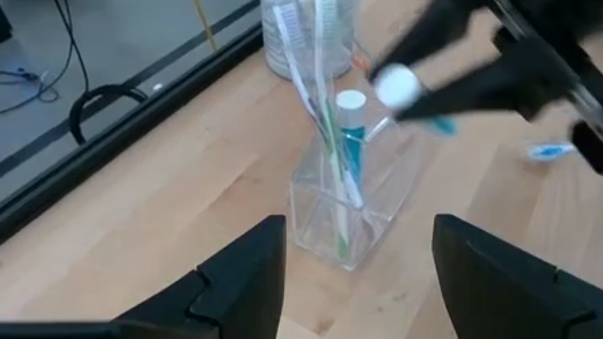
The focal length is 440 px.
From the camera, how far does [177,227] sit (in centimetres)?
36.2

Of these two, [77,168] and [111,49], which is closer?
[77,168]

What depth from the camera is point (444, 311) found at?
1.011 ft

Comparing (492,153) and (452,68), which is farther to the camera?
(452,68)

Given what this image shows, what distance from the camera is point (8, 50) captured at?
2068 mm

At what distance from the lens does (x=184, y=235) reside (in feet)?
1.172

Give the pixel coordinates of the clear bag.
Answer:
[341, 197]

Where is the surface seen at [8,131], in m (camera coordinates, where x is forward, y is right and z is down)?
(1.694, -1.117, -0.146)

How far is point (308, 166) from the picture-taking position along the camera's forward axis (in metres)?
0.402

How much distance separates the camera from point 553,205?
0.366 m

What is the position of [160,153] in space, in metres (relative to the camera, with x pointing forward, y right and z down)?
(0.418, -0.133, -0.016)

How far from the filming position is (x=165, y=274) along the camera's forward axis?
33.5cm

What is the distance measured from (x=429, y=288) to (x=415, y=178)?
105mm

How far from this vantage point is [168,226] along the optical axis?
364mm

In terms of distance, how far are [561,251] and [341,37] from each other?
283 mm

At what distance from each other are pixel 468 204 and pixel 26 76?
210.7 centimetres

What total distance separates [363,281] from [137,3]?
2444 millimetres

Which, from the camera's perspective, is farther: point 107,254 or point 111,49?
point 111,49
